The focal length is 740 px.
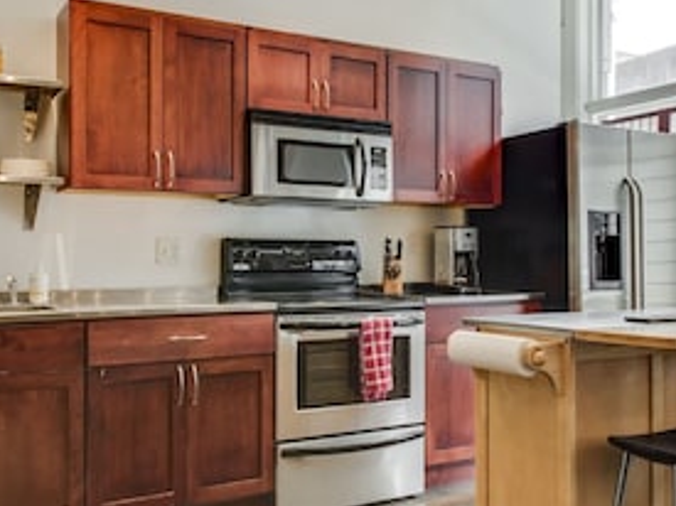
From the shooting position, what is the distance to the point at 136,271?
11.8 ft

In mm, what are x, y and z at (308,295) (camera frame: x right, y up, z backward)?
(-157, -221, -3827)

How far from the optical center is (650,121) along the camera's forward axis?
492 cm

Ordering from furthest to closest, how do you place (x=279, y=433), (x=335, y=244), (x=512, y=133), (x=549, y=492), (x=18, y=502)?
(x=512, y=133) → (x=335, y=244) → (x=279, y=433) → (x=18, y=502) → (x=549, y=492)

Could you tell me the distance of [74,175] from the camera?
3.12 meters

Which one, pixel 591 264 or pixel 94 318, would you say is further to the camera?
pixel 591 264

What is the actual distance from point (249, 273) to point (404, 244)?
1070 mm

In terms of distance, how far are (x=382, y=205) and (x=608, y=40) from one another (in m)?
2.19

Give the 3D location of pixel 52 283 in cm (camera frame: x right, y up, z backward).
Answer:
(-132, -14, -340)

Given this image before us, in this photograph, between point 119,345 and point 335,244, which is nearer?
point 119,345

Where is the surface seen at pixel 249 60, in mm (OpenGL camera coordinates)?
(-429, 925, -3550)

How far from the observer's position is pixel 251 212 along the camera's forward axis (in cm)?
390

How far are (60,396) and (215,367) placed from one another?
64 centimetres

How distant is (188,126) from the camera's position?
3379 millimetres

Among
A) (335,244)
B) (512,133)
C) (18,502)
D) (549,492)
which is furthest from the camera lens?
(512,133)

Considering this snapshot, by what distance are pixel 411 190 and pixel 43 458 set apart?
2.29 metres

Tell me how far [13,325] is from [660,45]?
4.42 metres

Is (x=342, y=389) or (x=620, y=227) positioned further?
(x=620, y=227)

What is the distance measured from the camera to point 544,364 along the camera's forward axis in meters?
2.05

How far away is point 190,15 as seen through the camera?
3.59 meters

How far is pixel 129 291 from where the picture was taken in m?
3.57

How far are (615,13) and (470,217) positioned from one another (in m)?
1.86

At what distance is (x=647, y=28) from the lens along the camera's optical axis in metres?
5.10
